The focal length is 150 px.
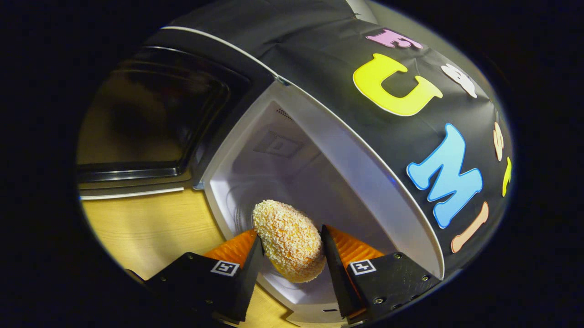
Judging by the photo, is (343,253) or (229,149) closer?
(343,253)

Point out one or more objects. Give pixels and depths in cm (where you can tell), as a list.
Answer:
- open microwave (319, 150)
- bun (289, 246): 10.0 cm

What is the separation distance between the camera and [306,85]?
0.51 m

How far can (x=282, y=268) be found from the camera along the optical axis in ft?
0.30

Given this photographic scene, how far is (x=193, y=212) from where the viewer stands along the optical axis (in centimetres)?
18.7

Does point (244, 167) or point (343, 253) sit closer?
point (343, 253)

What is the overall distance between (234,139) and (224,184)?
101 millimetres

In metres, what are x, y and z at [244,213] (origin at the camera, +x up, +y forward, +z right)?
(-0.086, 0.222, -0.080)

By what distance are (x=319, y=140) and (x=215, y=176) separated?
17.9 cm

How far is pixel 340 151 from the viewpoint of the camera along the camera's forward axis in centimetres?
10.9

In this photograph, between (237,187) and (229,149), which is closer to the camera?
(229,149)

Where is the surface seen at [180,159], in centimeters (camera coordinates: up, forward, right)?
(1.3, 16.0, -15.5)

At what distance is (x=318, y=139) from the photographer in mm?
121

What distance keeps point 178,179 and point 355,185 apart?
231mm

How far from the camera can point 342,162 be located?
0.11 m

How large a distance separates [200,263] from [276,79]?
20.2 centimetres

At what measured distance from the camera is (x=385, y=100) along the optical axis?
39.2 cm

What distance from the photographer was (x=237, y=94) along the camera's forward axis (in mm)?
133
